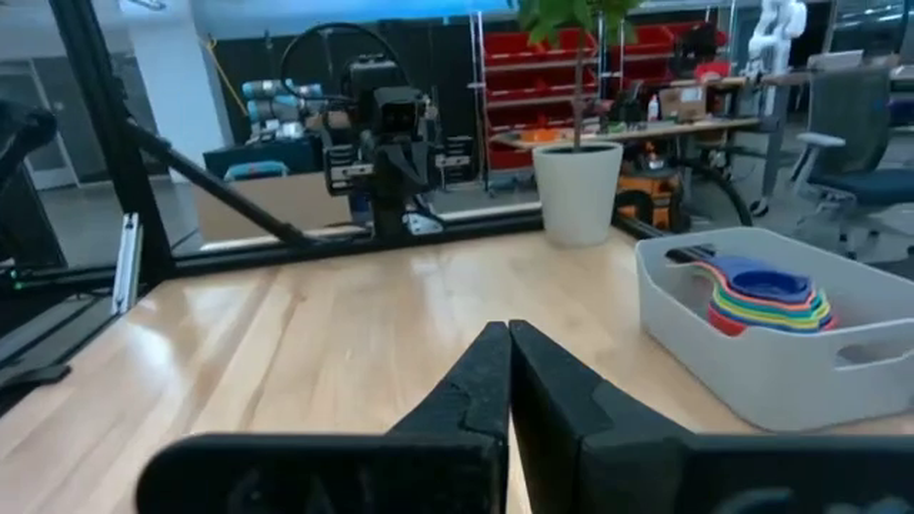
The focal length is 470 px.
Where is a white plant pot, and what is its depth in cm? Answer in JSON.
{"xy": [576, 176], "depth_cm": 63.8}
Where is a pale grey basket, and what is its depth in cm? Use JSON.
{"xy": [797, 380], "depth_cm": 29.1}
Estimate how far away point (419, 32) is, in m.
3.948
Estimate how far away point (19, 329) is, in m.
0.582
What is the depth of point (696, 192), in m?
3.557
